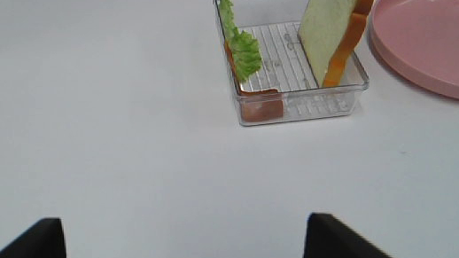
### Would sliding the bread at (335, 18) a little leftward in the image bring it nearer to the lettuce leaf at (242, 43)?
yes

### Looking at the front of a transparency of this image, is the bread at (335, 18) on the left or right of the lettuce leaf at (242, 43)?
right

